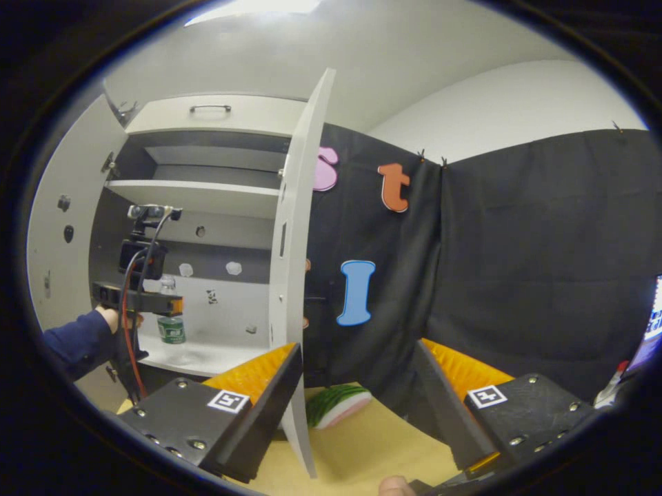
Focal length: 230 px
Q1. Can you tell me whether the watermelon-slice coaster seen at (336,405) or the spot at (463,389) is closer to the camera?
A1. spot at (463,389)

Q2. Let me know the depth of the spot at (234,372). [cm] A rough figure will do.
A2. 10

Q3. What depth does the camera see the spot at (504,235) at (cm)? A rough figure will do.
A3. 70

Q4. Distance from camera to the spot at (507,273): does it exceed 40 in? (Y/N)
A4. N

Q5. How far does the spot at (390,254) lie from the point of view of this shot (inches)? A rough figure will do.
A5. 36

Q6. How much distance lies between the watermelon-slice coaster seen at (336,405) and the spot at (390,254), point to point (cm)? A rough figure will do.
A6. 68

